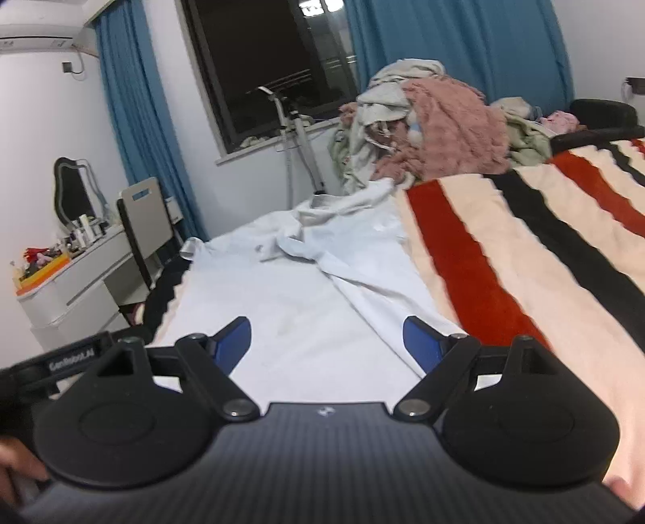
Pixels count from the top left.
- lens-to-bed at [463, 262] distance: 41.3 centimeters
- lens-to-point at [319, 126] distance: 162.6 centimeters
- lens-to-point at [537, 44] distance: 117.2 centimeters
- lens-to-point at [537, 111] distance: 121.5 centimeters
